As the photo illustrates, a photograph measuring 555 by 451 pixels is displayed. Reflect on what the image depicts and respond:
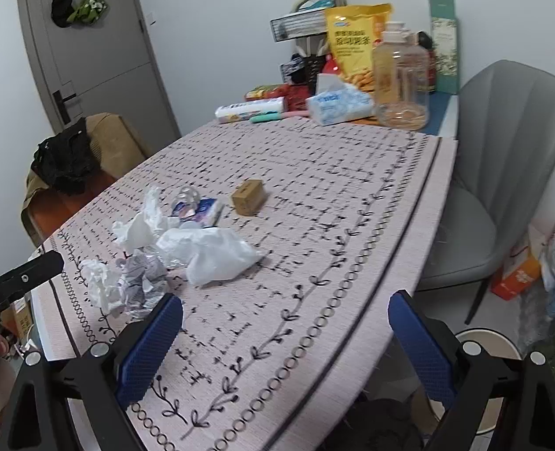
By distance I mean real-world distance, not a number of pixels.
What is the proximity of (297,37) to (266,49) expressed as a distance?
32.0 centimetres

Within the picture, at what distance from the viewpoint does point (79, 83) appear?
3.985 ft

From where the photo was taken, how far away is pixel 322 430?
161mm

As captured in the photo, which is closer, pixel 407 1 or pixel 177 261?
pixel 177 261

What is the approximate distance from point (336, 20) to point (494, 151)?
59.8 centimetres

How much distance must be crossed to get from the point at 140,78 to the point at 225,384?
2.05 metres

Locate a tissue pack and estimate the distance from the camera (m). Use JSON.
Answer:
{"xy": [339, 105], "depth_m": 0.544}

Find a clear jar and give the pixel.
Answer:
(401, 87)

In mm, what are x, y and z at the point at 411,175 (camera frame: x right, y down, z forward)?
(204, -75, 373)

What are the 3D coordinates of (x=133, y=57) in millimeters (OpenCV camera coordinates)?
(-1042, -1186, 1449)

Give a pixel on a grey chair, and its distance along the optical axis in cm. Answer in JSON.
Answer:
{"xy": [505, 144], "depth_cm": 54.3}

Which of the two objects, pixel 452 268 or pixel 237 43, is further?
pixel 237 43

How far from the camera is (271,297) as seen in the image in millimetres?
266

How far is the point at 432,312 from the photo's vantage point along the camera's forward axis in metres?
0.89

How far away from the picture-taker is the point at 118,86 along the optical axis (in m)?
1.46

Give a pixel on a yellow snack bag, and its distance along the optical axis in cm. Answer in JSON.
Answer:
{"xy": [355, 38], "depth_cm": 57.3}

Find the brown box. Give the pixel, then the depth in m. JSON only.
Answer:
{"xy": [248, 197], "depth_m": 0.357}

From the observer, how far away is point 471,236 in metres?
0.60

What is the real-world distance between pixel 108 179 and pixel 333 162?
2.579ft

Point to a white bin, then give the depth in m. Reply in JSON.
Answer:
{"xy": [491, 340], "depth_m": 0.421}

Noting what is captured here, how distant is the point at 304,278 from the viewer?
0.904 ft

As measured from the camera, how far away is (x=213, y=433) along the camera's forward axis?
16.8cm

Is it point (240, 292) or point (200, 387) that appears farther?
point (240, 292)
